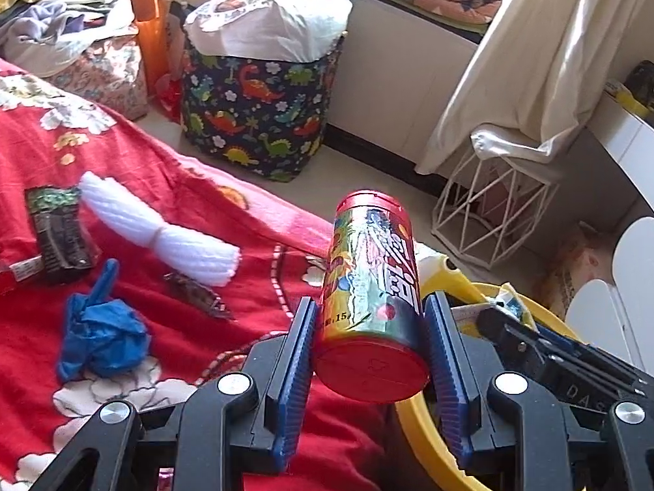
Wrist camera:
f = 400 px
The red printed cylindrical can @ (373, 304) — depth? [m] The red printed cylindrical can @ (373, 304) lies at roughly 0.113 m from the camera.
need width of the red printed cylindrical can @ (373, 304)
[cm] The true width of the red printed cylindrical can @ (373, 304) is 3.1 cm.
